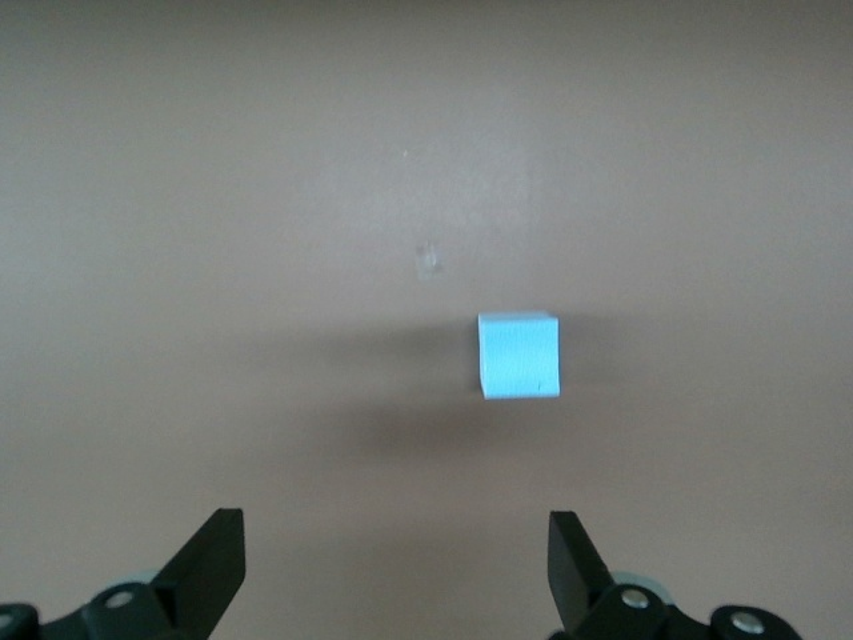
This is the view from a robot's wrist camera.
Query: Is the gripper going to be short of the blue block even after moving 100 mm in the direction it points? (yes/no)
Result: Yes
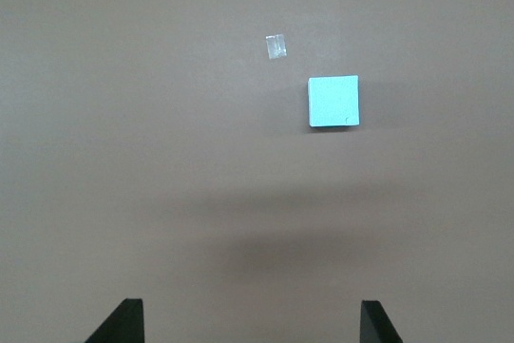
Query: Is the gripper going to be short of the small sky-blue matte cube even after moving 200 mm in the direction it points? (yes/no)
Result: Yes
